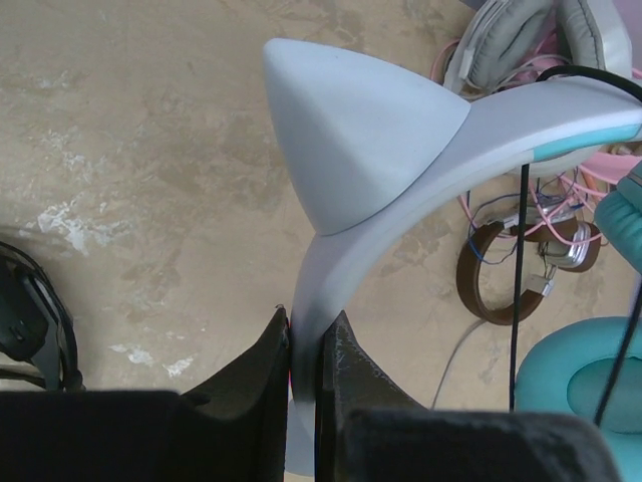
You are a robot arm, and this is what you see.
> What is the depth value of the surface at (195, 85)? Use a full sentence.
From the lens, the surface at (195, 85) is about 15.0 inches away.
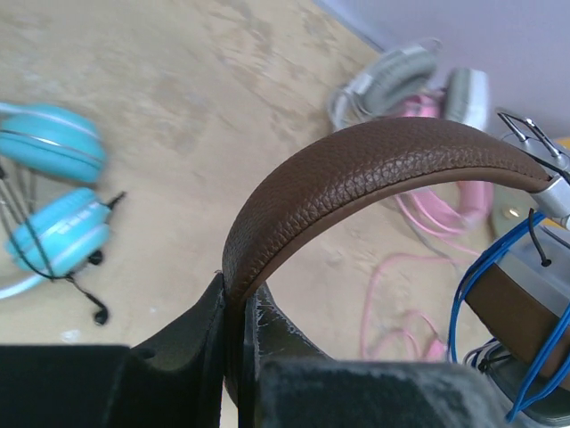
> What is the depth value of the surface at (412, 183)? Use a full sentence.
From the lens, the surface at (412, 183) is about 4.0 inches away.
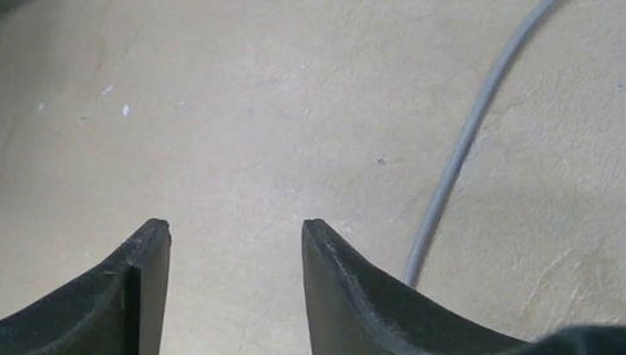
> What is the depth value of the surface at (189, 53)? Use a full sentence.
From the lens, the surface at (189, 53) is about 12.0 inches away.
